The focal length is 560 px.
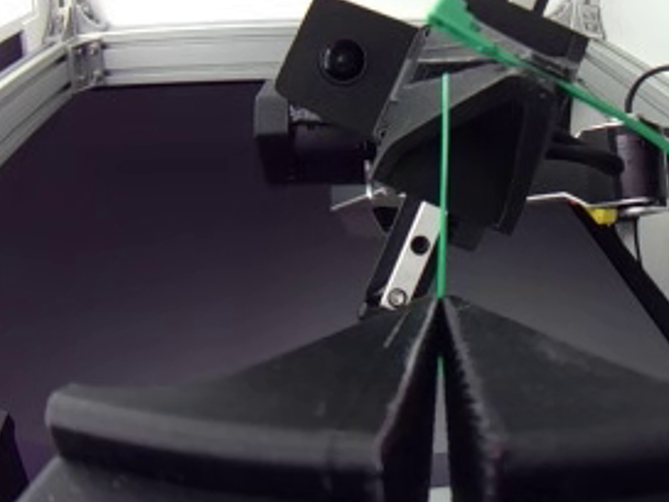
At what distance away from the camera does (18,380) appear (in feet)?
2.343

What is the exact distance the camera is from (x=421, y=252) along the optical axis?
0.623ft

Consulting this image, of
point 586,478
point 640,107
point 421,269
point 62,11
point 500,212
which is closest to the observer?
point 586,478

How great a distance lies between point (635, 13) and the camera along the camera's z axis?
581mm

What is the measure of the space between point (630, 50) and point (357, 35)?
1.891 ft

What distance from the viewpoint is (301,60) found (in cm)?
20.8

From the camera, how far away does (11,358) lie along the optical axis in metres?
0.741

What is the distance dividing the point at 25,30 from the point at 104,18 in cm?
13.8

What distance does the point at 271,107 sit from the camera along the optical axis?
0.885ft

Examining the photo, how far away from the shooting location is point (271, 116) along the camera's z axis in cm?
27.1

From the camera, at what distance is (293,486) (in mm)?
42

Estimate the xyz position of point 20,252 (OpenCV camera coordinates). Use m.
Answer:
(-0.570, 0.024, 0.899)

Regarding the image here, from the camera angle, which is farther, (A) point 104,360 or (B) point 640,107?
(A) point 104,360

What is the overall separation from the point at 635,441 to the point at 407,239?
0.152m

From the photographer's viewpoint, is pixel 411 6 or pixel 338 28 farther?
pixel 411 6

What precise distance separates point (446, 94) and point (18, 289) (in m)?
0.912

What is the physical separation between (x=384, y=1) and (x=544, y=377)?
0.759 meters

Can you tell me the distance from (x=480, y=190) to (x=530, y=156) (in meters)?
0.034

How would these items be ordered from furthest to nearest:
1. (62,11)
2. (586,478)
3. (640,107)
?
(62,11) → (640,107) → (586,478)

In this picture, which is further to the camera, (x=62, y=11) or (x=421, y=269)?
(x=62, y=11)

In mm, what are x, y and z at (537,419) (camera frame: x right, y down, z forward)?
(17, 16, 46)

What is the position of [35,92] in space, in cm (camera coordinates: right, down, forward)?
(-39.1, -18.0, 62.3)

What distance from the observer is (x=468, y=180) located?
0.160m
